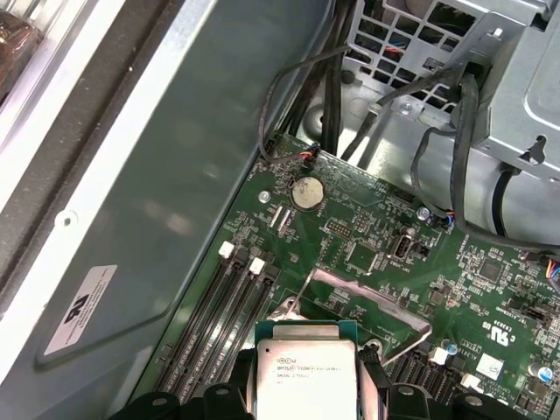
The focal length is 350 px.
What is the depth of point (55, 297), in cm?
7.5
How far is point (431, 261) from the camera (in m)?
0.21
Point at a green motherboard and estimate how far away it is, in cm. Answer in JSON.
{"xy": [302, 218], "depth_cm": 22.1}
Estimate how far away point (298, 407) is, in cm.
14.2
